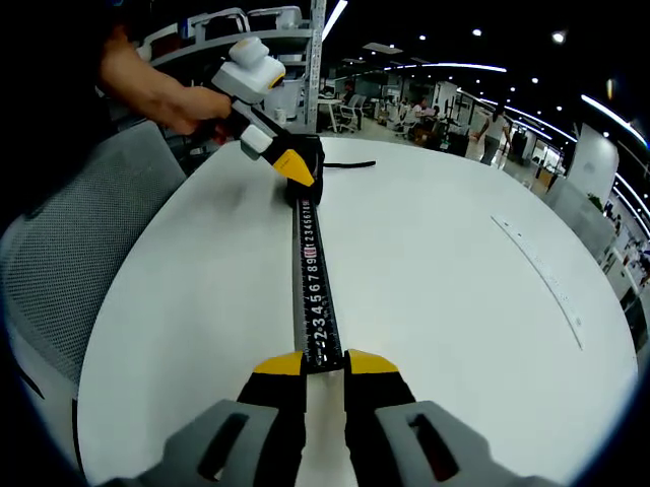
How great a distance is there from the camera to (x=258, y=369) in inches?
3.13

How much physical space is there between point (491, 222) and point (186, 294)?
17.77 inches

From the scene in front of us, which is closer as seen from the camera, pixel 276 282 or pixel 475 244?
pixel 276 282

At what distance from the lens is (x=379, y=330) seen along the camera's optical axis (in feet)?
0.51

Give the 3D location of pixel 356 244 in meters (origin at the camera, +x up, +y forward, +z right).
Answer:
(0.007, 0.227, 0.030)

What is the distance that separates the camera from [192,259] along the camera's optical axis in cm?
19.2

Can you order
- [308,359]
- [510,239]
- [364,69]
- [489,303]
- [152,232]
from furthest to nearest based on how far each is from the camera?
1. [364,69]
2. [510,239]
3. [152,232]
4. [489,303]
5. [308,359]

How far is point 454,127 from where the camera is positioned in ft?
11.90

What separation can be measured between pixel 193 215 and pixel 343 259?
21.2 centimetres

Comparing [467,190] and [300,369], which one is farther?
[467,190]

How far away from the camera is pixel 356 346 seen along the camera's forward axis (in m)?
0.14

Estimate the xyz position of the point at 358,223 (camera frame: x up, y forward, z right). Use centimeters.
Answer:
(3.2, 25.6, 3.5)

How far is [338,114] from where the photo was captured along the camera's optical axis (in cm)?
377.6

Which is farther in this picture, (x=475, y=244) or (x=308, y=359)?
(x=475, y=244)

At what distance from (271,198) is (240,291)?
16.1 centimetres

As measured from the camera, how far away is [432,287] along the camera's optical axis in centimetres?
18.8

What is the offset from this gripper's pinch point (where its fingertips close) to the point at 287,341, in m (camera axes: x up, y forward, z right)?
(-0.004, 0.017, -0.034)

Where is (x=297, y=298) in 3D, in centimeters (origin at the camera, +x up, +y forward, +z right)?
(-3.8, 16.5, -2.5)

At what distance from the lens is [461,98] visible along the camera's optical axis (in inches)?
149.09

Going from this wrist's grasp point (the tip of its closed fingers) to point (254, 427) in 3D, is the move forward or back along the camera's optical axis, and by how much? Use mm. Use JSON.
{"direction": "back", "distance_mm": 81}

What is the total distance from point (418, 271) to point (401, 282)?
2.8 centimetres

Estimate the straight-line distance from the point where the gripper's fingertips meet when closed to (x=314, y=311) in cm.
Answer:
2.9

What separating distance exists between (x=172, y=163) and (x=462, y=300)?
513 mm

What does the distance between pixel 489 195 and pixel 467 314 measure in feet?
1.32

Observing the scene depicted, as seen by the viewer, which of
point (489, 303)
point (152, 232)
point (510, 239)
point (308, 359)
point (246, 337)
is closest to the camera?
point (308, 359)

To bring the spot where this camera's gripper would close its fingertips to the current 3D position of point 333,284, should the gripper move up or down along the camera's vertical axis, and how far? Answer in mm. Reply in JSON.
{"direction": "up", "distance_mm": 32}

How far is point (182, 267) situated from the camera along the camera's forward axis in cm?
18.2
